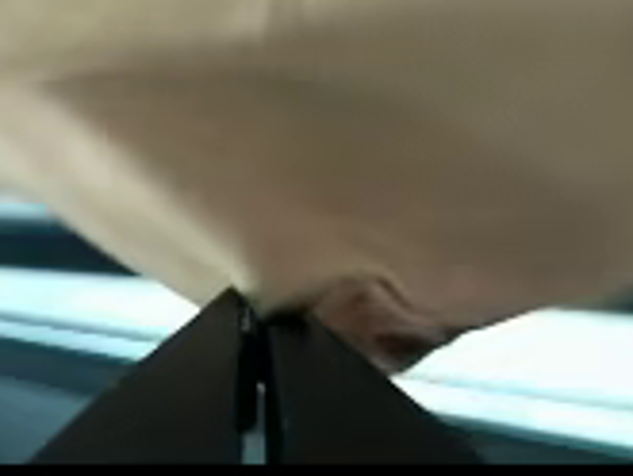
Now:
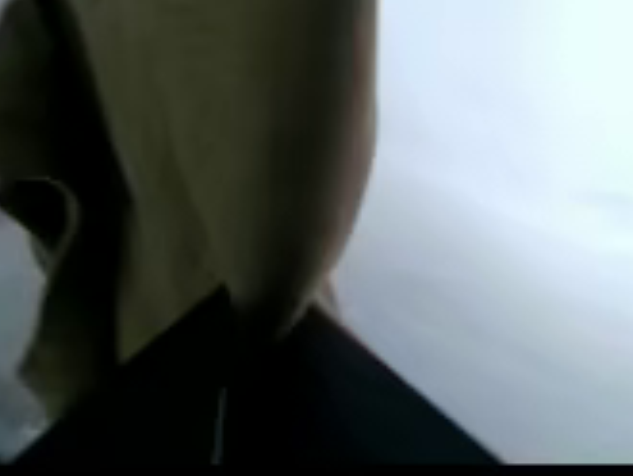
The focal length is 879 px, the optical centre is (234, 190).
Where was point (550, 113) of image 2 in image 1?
out of view
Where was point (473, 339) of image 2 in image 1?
out of view
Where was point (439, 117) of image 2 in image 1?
out of view
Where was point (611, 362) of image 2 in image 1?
out of view
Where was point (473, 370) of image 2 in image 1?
out of view
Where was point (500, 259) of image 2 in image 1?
out of view
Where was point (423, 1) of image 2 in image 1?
out of view
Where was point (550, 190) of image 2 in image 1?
out of view
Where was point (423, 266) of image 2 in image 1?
out of view
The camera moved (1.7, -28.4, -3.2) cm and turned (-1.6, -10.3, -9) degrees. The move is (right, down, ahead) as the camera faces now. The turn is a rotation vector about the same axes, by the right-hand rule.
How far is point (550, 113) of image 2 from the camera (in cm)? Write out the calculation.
Same point in image 1: out of view, so can't triangulate
Depth ≈ 21.3 cm
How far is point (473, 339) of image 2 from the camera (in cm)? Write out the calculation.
Same point in image 1: out of view, so can't triangulate
Depth ≈ 25.9 cm
